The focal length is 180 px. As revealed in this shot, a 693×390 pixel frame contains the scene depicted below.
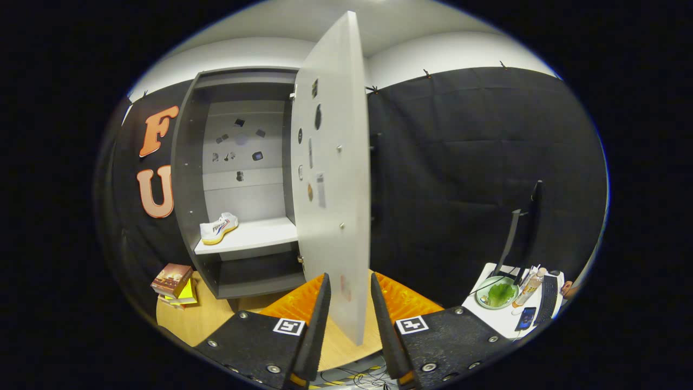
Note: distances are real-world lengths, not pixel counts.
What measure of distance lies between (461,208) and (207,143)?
1.214 m

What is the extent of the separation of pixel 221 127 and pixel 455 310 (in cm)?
83.0

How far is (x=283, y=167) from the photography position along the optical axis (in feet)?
2.140

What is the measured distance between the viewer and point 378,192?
1.170 m

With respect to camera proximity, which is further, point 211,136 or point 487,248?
point 487,248

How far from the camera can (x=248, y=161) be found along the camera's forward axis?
593 millimetres

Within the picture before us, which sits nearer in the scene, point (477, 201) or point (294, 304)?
point (294, 304)

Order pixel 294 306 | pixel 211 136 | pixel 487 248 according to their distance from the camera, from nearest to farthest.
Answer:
pixel 294 306, pixel 211 136, pixel 487 248

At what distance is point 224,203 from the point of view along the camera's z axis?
563mm

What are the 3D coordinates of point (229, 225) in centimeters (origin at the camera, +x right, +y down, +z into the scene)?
(-38.1, 8.3, 46.2)

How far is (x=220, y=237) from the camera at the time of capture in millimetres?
394

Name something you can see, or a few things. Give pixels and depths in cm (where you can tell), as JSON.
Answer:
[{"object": "dark grey shoe cabinet", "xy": [187, 179]}, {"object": "white shelf", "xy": [254, 236], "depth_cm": 46.4}, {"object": "phone", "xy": [525, 318]}, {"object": "monitor", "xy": [533, 216]}, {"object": "yellow sole", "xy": [213, 241], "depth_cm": 36.8}, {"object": "small white table", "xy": [501, 319]}]

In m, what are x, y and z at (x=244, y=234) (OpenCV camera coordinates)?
(-0.330, 0.117, 0.475)

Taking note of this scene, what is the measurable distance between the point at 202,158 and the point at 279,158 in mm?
332

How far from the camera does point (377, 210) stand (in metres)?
1.187

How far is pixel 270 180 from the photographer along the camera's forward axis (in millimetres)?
651

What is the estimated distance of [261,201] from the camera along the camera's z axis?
2.104ft

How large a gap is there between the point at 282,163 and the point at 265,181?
0.109m
